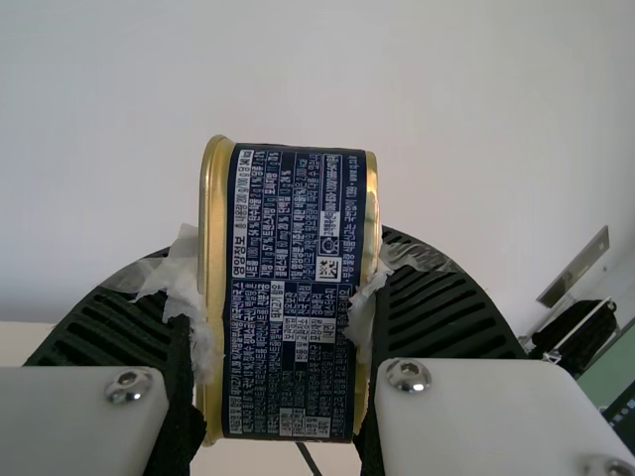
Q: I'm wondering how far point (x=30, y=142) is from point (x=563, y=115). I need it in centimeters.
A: 109.6
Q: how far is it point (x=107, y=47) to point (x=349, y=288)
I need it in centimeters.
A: 48.8
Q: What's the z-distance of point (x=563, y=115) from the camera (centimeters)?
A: 95.7
